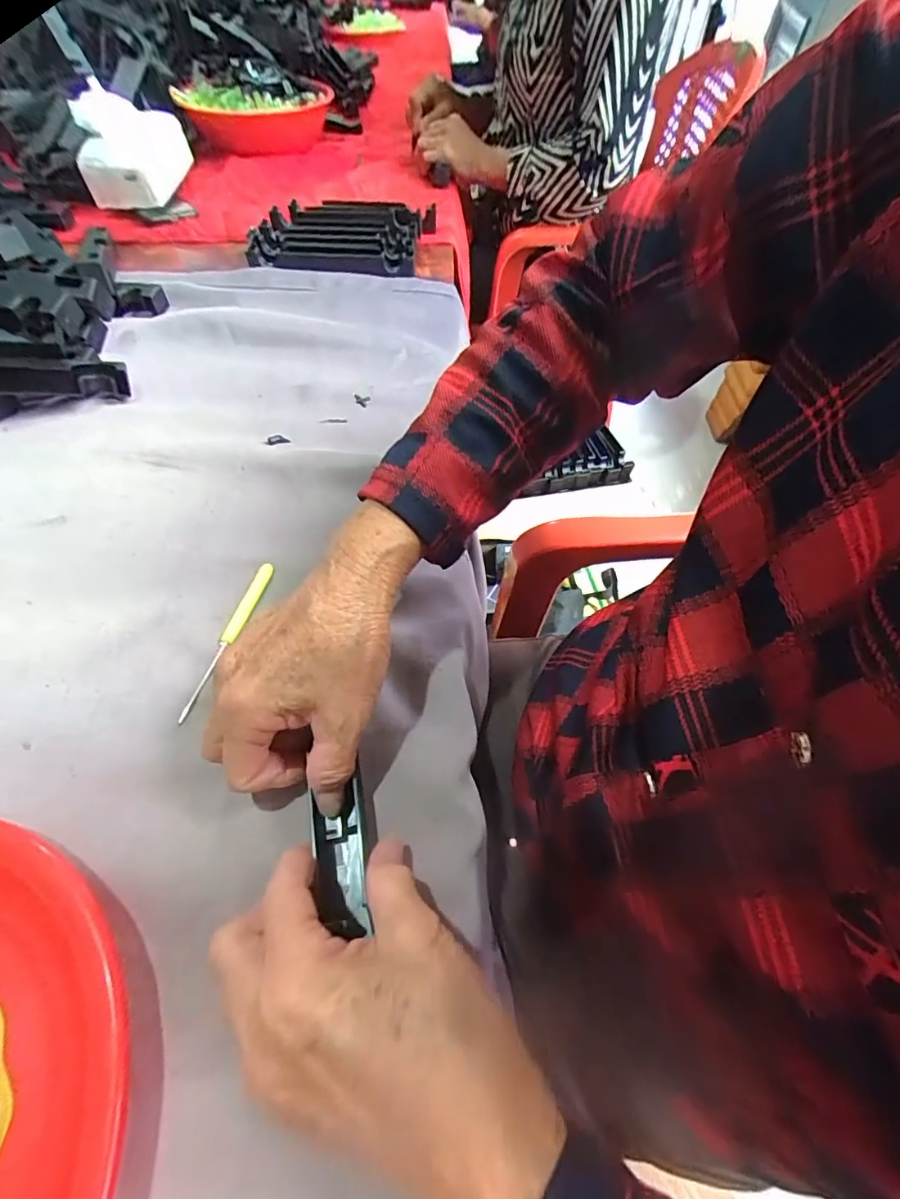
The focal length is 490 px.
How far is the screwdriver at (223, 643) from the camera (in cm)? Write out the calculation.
Edges: (271, 564), (179, 725)
Real span across the line of sight ≈ 12.1 cm
Span in the image = sqrt((271 - 179)^2 + (725 - 564)^2) = 185 px
Depth = focal length * real span / span in the image = 490 * 12.1 / 185 = 32.0 cm
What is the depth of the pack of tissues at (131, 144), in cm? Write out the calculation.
Edges: (97, 79), (97, 206)
Real span across the line of sight ≈ 17.2 cm
Span in the image = 206 - 79 = 127 px
Depth = focal length * real span / span in the image = 490 * 17.2 / 127 = 66.4 cm
